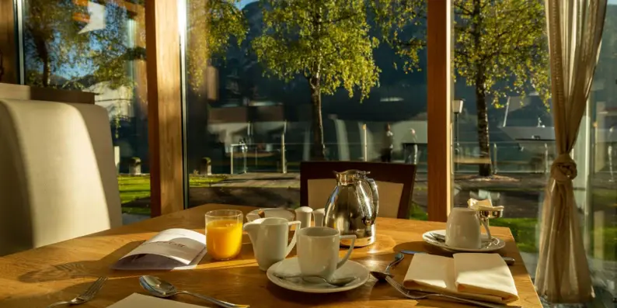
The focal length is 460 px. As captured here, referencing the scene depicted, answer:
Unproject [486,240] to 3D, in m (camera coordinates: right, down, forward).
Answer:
(0.48, 0.24, 1.24)

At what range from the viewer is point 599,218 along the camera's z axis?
239 cm

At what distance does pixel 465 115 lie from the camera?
102 inches

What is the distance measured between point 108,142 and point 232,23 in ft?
5.41

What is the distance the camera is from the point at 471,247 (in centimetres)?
115

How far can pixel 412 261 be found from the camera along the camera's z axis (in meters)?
1.00

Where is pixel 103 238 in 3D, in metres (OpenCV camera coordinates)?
(-0.60, 0.25, 1.34)

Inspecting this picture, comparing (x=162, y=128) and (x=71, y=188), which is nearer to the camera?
(x=71, y=188)

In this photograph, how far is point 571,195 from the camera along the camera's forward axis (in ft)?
7.39

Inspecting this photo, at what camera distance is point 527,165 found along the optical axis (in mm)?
2582

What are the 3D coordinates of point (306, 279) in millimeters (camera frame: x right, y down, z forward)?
(-4, 247, 899)

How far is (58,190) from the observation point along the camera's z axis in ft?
6.09

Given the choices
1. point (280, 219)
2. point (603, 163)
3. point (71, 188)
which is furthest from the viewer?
point (603, 163)

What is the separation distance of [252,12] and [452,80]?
1632mm

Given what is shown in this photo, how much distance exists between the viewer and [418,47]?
2783 mm

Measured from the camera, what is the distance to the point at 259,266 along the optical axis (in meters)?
1.03

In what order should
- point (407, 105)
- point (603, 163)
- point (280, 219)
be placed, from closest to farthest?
1. point (280, 219)
2. point (603, 163)
3. point (407, 105)

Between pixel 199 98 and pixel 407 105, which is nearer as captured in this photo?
pixel 407 105

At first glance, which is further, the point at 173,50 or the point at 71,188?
the point at 173,50

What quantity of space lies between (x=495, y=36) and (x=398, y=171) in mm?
1219

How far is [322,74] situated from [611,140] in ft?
5.76

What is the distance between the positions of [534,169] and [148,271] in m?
2.24

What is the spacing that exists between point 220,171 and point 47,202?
1.79 m
